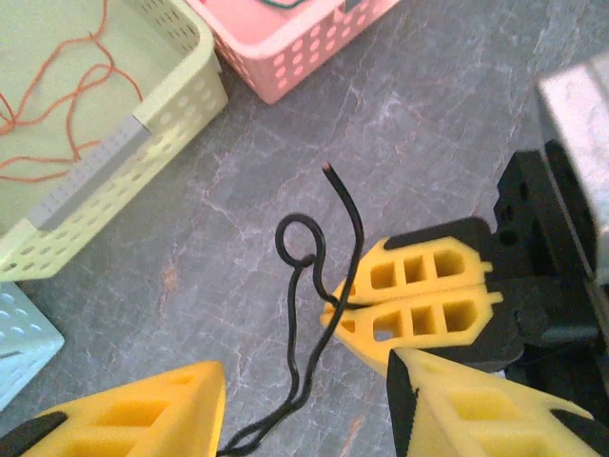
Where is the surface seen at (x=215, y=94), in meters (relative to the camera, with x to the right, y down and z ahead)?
(-0.058, -0.093, 0.258)

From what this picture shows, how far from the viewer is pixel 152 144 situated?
243 millimetres

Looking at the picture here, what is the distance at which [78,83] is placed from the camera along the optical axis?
293 millimetres

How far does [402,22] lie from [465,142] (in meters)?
0.106

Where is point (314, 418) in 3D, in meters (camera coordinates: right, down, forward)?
(0.010, 0.131, 0.258)

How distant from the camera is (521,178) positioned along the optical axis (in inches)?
5.46

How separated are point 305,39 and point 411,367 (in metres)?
0.213

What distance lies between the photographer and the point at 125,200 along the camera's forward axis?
0.273 m

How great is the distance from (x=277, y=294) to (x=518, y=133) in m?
0.212

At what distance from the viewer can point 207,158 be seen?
0.284m

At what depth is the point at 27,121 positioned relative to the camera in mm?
291

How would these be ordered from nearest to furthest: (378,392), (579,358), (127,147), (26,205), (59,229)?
(579,358), (127,147), (59,229), (378,392), (26,205)

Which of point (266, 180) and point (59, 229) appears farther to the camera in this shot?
point (266, 180)

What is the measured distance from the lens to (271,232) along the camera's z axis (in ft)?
0.901

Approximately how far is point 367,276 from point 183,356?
177 mm

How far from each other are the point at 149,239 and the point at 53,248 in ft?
0.200

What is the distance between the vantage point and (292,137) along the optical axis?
0.925 ft

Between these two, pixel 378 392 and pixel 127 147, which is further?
pixel 378 392

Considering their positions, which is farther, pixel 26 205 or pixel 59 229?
pixel 26 205

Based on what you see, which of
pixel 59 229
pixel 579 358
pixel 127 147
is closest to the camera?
pixel 579 358

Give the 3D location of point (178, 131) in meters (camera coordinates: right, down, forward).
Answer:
(-0.084, -0.067, 0.258)

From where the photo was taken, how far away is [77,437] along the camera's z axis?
2.35 inches

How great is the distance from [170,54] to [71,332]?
0.224 m
